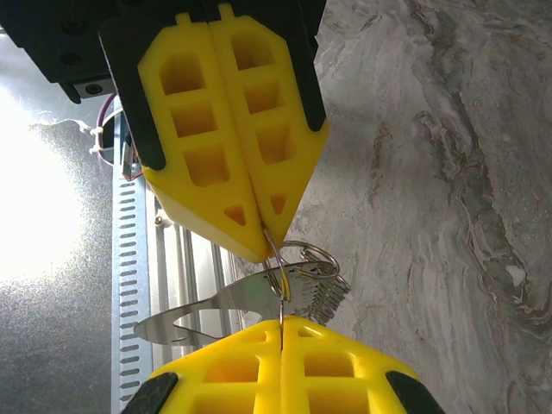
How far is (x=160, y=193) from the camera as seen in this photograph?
86mm

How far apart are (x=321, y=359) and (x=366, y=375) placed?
1.2cm

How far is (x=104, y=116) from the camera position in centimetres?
44.7

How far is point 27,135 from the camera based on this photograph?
0.437 meters

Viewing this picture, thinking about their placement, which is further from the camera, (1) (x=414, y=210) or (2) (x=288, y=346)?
(1) (x=414, y=210)

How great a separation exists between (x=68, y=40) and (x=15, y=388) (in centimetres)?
35.9

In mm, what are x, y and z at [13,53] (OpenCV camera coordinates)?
(-395, -230, 500)

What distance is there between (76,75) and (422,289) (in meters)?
0.346

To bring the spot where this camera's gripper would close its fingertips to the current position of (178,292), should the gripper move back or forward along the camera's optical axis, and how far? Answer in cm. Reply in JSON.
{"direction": "forward", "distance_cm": 25.8}

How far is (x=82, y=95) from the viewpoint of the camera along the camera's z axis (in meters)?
0.126

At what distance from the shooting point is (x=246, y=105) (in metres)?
0.089

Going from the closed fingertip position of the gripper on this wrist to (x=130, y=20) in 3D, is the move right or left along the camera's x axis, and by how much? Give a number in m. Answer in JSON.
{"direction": "left", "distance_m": 0.038}

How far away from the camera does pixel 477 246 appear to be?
36.5 cm

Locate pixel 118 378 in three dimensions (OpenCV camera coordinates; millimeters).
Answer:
(-151, 163, 318)

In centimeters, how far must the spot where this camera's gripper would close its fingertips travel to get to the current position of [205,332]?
26.7

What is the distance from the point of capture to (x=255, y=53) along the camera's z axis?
0.306 feet

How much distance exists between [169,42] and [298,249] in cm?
29.7

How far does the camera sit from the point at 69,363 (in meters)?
0.324

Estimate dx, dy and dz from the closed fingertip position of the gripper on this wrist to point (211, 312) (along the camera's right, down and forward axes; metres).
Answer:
(-0.068, 0.072, 0.249)

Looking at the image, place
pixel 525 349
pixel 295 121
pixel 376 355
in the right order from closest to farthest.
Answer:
pixel 376 355, pixel 295 121, pixel 525 349

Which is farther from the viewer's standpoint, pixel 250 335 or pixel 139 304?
pixel 139 304

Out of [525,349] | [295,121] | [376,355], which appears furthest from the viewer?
[525,349]

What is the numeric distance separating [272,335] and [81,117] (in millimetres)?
474

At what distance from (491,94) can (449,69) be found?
66mm

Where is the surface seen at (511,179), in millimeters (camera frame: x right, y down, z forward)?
(279, -33, 399)

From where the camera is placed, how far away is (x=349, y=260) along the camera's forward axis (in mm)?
362
